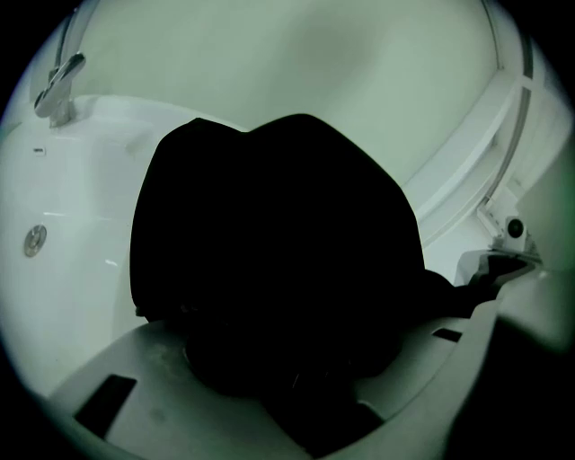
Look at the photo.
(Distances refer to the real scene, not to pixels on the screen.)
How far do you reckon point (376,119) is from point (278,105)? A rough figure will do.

362 millimeters

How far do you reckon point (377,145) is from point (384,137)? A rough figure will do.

47 millimeters

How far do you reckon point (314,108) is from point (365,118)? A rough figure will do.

197 millimeters

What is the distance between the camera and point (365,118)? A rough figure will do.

356 millimeters

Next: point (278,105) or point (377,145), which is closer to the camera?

point (278,105)

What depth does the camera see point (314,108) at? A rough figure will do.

315 millimeters

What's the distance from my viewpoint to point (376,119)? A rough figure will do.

362 millimeters

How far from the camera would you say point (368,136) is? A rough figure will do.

413 millimeters

